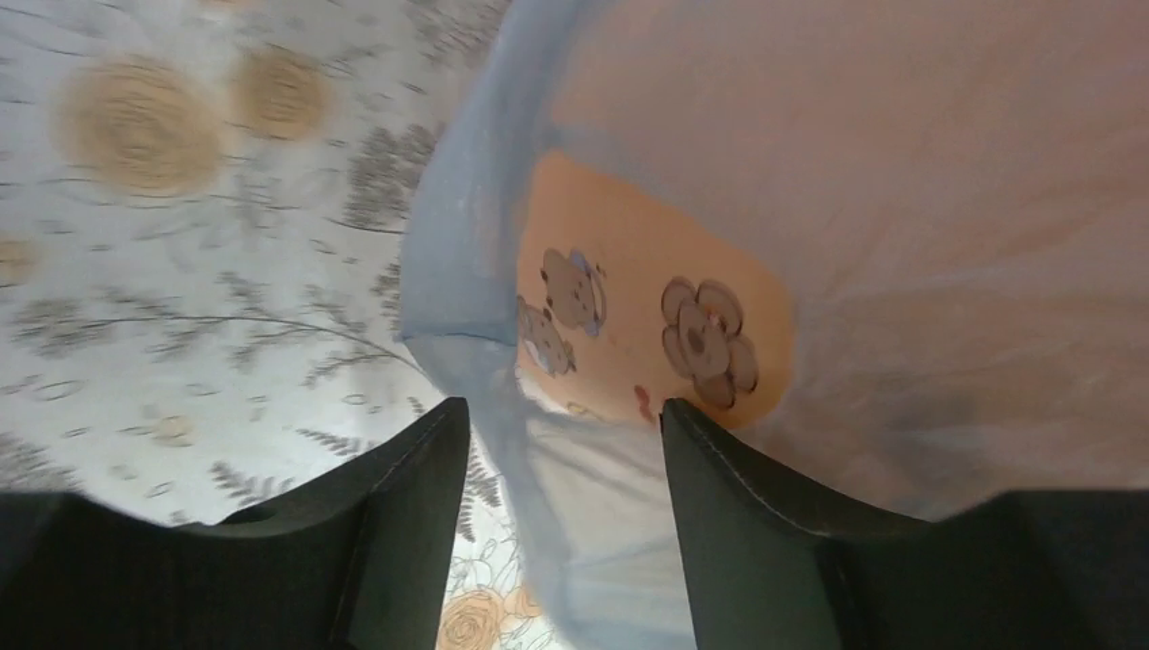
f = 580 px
If the robot picked up the pale floral-print cloth at <209, 371> and carried it over to the bag at <964, 251>, would it move up or down in the image?
Up
Determine if the pale floral-print cloth at <209, 371> sits right or left of the cartoon animal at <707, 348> in the picture.
Left
Looking at this image, is the pale floral-print cloth at <209, 371> placed to the right or the left of the bag at <964, 251>?
Left
Can you tell whether the pale floral-print cloth at <209, 371> is farther from the camera or closer to it than the bag at <964, 251>?
Farther
